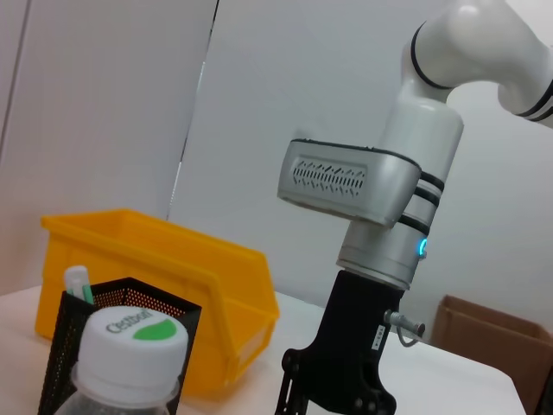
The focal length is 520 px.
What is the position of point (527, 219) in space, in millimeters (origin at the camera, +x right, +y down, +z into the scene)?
(1267, 46, 2624)

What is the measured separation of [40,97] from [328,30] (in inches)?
18.75

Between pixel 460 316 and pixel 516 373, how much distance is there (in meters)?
0.329

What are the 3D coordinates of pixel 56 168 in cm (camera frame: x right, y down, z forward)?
(-25.5, -5.0, 63.3)

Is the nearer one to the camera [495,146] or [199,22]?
[199,22]

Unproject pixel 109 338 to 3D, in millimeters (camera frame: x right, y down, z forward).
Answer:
(-46, 36, 150)

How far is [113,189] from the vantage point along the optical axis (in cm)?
76.0

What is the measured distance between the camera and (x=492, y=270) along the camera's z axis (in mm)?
2686

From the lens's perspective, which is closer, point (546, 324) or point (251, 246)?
point (251, 246)

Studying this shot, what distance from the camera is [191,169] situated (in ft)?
3.084

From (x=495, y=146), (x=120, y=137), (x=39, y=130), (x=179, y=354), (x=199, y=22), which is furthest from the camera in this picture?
(x=495, y=146)

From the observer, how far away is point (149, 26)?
73.6 cm

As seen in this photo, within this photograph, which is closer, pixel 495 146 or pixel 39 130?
pixel 39 130

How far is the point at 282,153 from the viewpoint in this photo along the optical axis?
0.898 metres

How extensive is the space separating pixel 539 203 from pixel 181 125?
2.247 meters

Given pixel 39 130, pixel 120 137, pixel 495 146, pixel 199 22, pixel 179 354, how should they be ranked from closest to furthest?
pixel 179 354 → pixel 39 130 → pixel 120 137 → pixel 199 22 → pixel 495 146

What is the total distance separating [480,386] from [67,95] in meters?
0.629

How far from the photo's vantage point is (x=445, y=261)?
2.733 meters

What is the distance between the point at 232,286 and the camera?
1.930 ft

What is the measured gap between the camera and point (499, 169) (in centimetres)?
262.5

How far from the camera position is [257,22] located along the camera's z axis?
0.888 m

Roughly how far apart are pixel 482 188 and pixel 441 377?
215.8 centimetres

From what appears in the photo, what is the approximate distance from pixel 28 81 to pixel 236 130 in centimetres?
40.7
